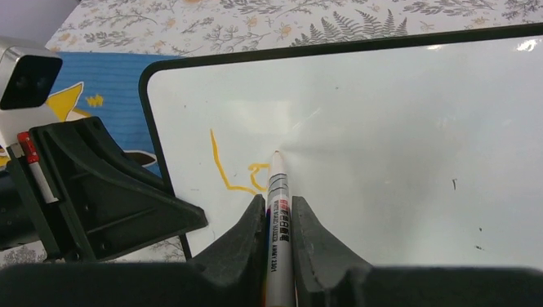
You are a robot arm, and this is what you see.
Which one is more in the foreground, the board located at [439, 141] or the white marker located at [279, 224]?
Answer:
the white marker
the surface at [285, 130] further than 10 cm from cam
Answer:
yes
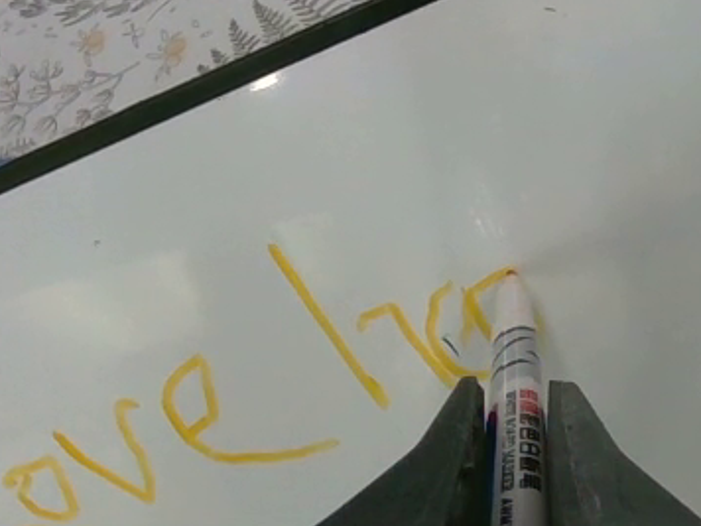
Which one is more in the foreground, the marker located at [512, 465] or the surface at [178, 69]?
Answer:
the marker located at [512, 465]
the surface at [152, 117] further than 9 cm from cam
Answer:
yes
